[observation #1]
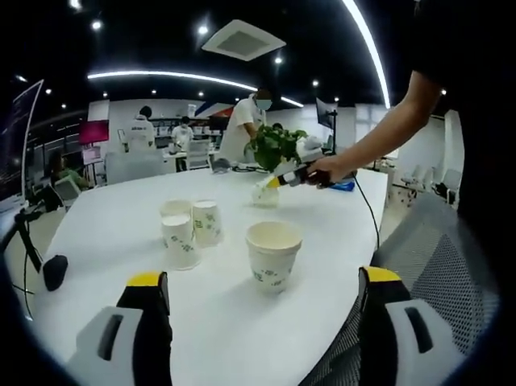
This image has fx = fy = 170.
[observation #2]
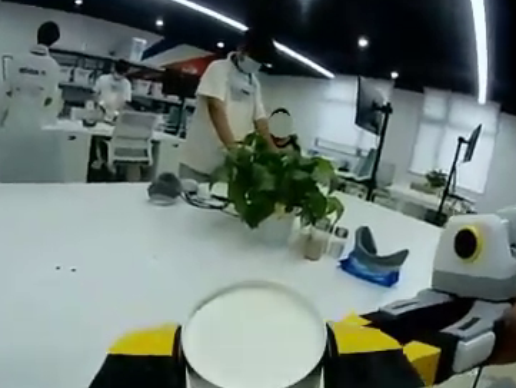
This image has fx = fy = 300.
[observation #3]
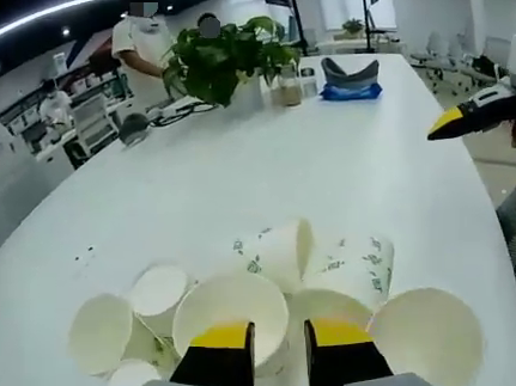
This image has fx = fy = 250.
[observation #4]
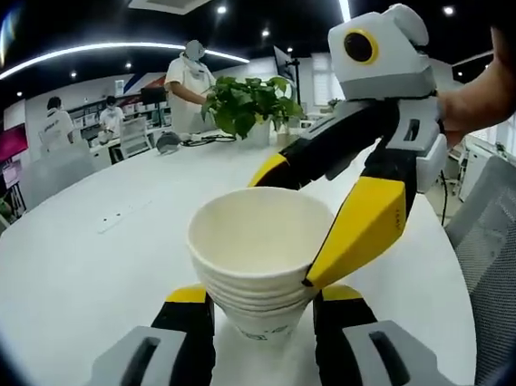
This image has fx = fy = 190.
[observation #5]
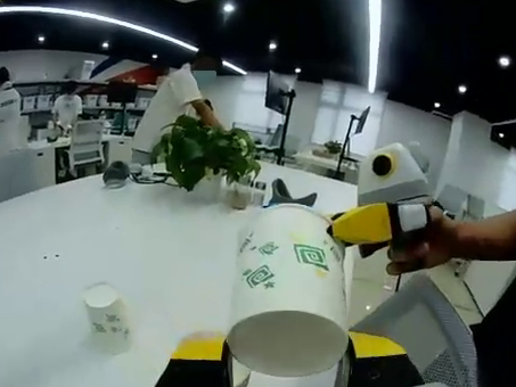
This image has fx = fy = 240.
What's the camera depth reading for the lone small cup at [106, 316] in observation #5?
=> ~22.6 cm
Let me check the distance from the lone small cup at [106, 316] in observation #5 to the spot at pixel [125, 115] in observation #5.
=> ~435.3 cm
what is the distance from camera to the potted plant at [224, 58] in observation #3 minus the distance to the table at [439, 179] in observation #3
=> ~26.3 cm
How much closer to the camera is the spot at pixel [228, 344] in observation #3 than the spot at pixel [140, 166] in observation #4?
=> 57.2 cm
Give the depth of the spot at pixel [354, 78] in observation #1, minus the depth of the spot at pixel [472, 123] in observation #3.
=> 308.2 cm
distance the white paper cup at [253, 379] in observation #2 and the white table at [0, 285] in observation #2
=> ~54.4 cm
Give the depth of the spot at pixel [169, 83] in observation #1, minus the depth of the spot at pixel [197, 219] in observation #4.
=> 353.7 cm
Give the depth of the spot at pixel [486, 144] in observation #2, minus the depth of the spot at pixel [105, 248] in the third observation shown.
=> 398.8 cm
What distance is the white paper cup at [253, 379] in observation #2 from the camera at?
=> ~8.3 cm
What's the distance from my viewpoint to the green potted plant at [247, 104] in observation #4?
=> ~60.3 cm
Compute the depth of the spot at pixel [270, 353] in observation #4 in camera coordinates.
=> ~11.6 cm
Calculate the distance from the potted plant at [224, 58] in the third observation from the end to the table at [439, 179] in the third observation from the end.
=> ~54.1 cm
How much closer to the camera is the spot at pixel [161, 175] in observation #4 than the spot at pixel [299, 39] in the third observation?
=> 131.8 cm
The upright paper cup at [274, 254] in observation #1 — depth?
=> ~18.7 cm
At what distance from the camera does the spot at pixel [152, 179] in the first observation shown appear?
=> ~90.8 cm
